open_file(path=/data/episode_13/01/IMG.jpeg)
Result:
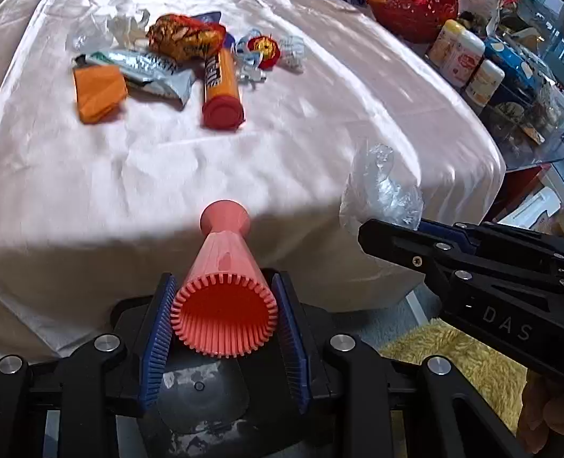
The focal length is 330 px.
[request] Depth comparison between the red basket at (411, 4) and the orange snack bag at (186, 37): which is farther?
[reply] the red basket
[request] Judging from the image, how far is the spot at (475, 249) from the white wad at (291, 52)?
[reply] 27.6 cm
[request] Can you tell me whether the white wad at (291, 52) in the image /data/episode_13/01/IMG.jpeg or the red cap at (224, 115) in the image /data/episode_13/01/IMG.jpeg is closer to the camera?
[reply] the red cap
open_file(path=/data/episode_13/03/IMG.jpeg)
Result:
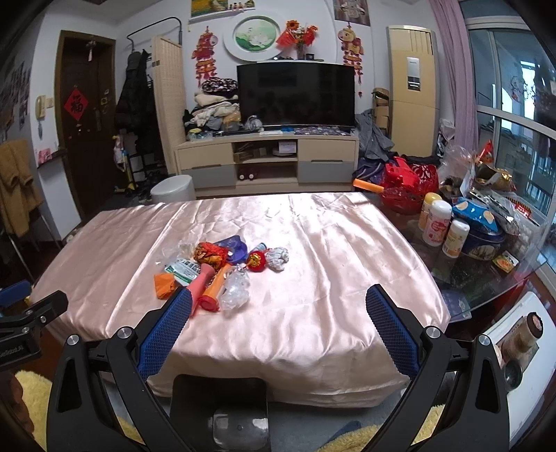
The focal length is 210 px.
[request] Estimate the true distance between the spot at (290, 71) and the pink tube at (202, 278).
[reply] 195.8 cm
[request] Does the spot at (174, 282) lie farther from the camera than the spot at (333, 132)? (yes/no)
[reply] no
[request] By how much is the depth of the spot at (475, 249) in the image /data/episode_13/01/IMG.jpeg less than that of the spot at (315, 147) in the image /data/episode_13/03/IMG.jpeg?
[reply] 139.7 cm
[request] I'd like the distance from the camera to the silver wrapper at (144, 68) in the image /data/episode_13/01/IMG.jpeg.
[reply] 24.3 cm
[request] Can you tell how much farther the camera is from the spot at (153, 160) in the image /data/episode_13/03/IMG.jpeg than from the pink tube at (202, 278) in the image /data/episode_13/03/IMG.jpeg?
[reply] 153.9 cm
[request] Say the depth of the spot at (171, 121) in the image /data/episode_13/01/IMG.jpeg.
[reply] 23.5 cm
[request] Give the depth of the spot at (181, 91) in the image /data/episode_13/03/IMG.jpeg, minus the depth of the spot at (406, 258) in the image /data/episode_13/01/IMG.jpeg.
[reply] 140.9 cm
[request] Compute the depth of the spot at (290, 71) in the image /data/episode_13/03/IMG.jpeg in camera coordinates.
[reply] 155.6 cm
